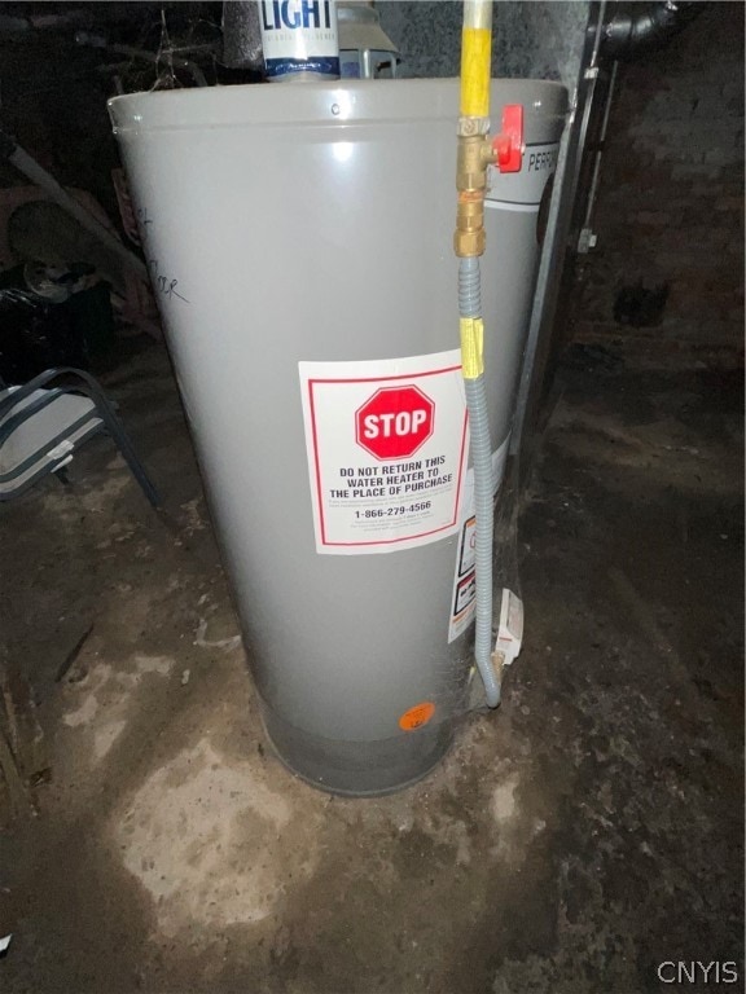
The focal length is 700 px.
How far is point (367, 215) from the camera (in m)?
0.882
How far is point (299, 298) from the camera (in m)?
0.932
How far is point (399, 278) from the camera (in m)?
0.932
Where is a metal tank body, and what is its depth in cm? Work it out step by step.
Position in the image: (337, 298)
Edges: (316, 86), (363, 790)
Apparent size = √((363 - 316)² + (790 - 86)²) = 706 px
Physical size ≈ 100.0 cm
Distance from the camera = focal length × physical size / apparent size = 700 × 100.0 / 706 = 99.2 cm
